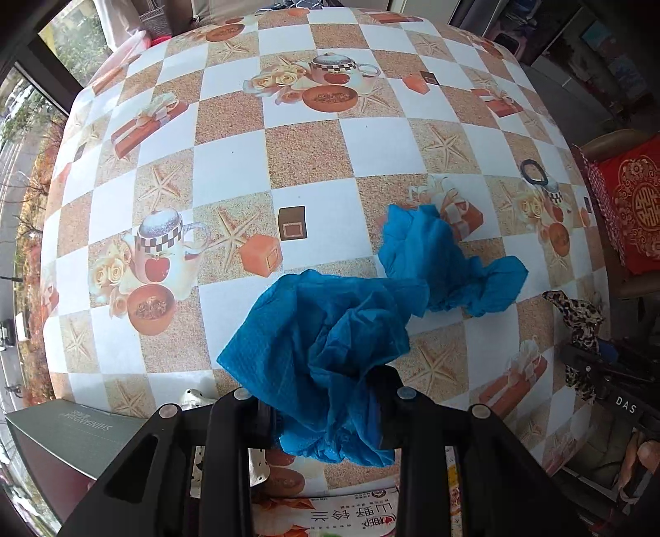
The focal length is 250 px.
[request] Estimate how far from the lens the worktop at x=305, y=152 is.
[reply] 18.6 cm.
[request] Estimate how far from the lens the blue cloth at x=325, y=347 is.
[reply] 8.0 cm.
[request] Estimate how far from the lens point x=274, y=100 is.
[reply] 19.0 cm.
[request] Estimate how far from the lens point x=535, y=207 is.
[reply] 19.7 cm.
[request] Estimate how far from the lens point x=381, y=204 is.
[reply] 18.5 cm.
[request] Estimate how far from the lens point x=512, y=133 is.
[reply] 20.5 cm.
